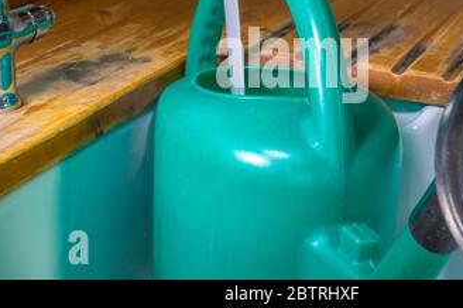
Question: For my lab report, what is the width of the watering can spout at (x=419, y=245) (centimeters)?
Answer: Just about 3.9 cm.

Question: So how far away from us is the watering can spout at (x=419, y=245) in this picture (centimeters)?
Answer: Its depth is about 116.8 cm.

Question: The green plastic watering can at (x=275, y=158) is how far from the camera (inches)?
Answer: About 50.2 in.

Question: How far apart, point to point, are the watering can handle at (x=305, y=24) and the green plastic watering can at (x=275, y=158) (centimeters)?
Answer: It's about 11.1 cm.

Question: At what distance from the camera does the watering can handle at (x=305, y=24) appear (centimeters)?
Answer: It's about 129.6 cm away.

